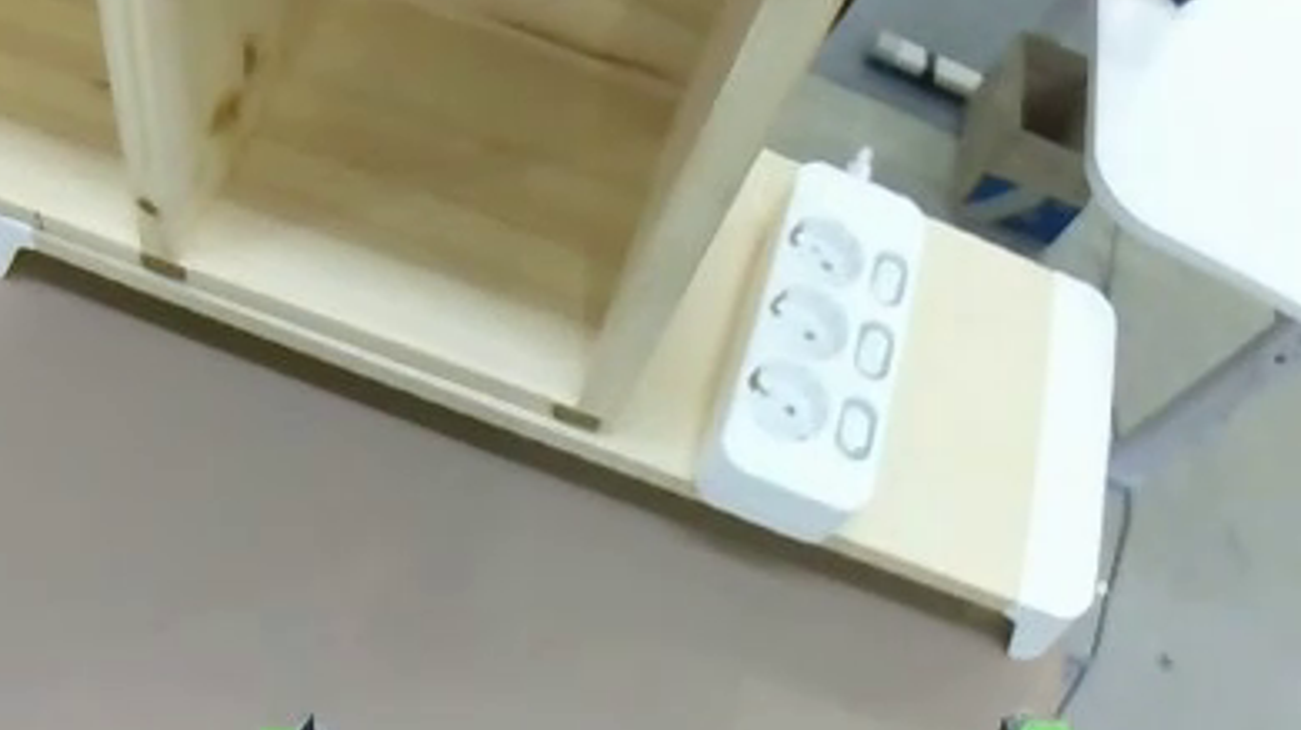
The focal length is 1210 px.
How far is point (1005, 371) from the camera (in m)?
0.593
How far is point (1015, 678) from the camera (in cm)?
57.7
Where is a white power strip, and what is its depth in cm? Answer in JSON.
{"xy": [792, 458], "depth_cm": 49.0}
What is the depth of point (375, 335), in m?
0.497
